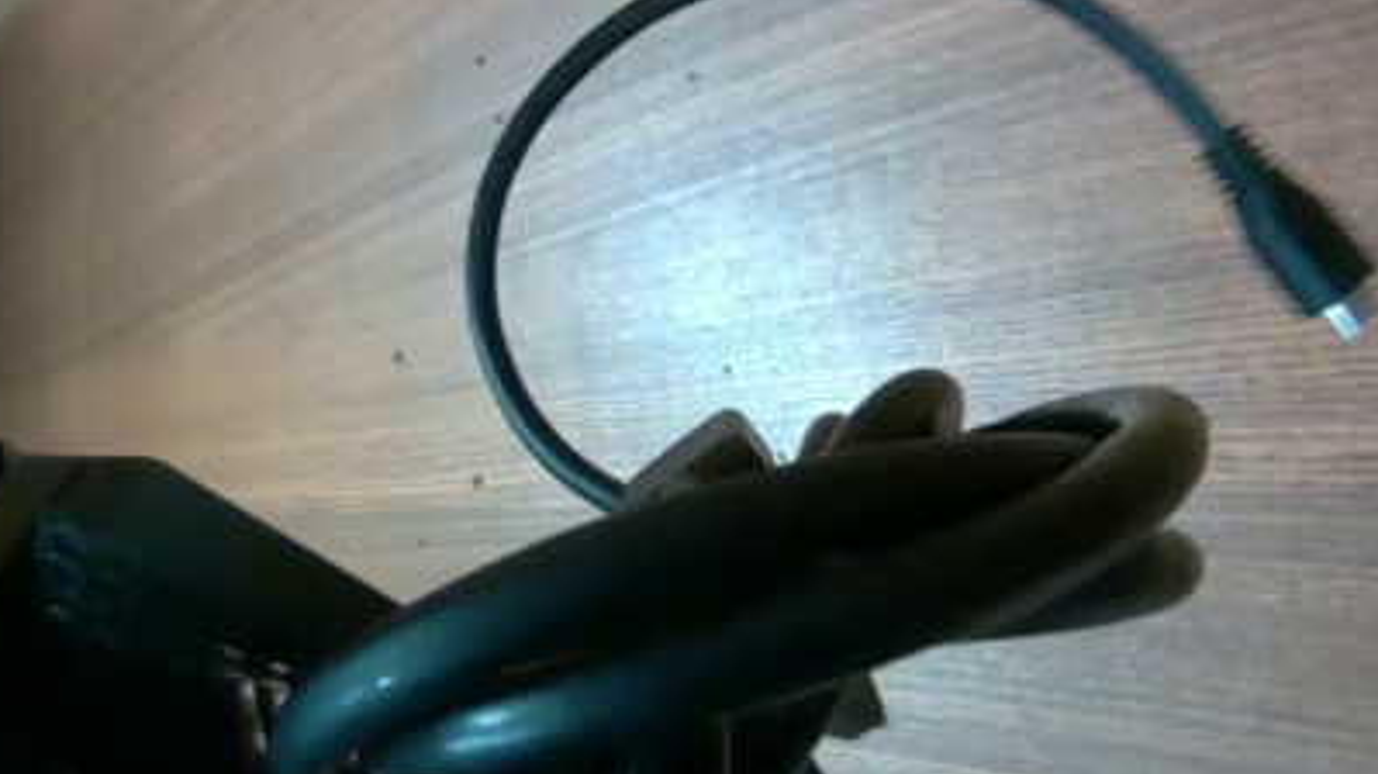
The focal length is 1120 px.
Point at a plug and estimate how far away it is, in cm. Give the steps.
Position in the image: (1307, 247)
Edges: (1223, 142), (1364, 322)
Span in the image = √((1364 − 1223)² + (322 − 142)²) = 229 px
Real span ≈ 5.5 cm
Distance from the camera = focal length × real span / span in the image = 1120 × 5.5 / 229 = 26.9 cm
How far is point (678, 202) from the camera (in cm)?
39.4
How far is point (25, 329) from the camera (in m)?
0.85
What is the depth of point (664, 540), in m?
0.07
